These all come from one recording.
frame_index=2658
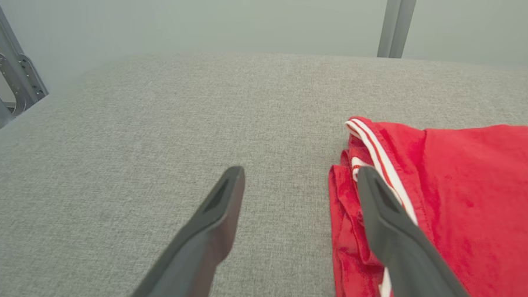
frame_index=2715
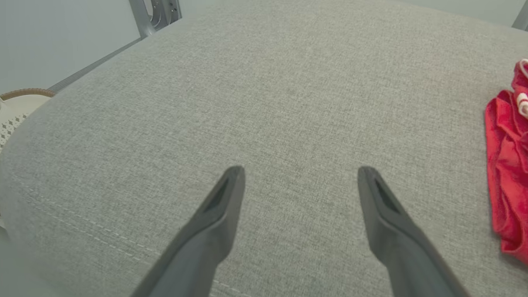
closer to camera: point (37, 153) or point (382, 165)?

Point (382, 165)

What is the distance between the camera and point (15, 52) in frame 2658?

About 83.1 cm

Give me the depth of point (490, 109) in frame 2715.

About 20.9 cm

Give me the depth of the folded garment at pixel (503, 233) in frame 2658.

About 14.3 cm

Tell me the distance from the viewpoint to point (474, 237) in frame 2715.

About 15.2 cm

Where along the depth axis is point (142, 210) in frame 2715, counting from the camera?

About 18.7 cm

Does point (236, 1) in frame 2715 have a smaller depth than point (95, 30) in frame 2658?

Yes

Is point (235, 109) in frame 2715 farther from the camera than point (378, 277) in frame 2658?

Yes

